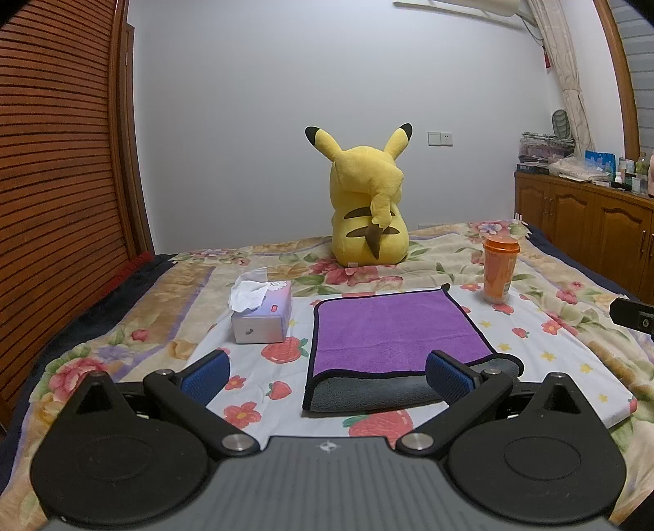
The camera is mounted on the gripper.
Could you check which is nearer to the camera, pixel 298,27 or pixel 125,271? pixel 125,271
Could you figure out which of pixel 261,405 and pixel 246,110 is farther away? pixel 246,110
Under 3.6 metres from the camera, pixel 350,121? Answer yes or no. yes
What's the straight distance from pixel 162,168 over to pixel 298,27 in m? 1.25
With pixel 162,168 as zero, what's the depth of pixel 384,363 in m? -1.22
